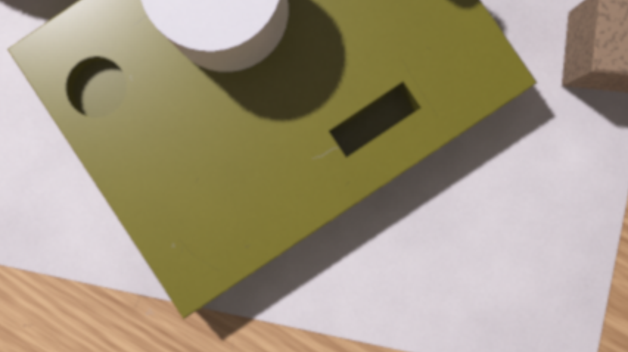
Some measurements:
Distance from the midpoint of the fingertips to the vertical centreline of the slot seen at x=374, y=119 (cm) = 6.1 centimeters
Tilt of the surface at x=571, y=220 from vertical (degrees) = 90°
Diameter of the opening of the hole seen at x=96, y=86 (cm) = 2.0 centimeters
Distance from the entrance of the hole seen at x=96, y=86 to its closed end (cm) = 0.9 centimeters
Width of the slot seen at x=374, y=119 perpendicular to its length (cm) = 1.0 centimeters
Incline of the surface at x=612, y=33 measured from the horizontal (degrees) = 0°
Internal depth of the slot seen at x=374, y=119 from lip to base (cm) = 2.0 centimeters
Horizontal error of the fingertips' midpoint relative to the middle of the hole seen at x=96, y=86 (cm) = 9.7 centimeters
